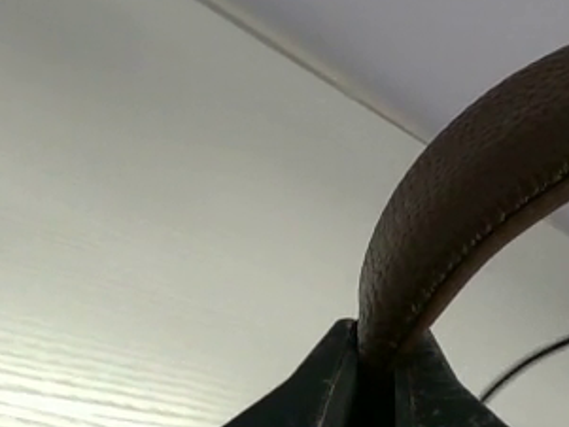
> The point at (67, 367) or the point at (509, 19), which one's closer?
The point at (67, 367)
> distance from the point at (293, 63) to the point at (135, 288)?
0.249 m
> camera to the point at (33, 65) distance pls
0.470 m
> Measure the point at (509, 19) to the point at (67, 367), straight line.
0.401 m
> How far off is the point at (135, 288) from whoever took this picture?
0.462 m
> I want to know how far the point at (129, 34) is from the camera.
0.522 m
> What's the camera's distance to the point at (537, 197)?
0.098 m
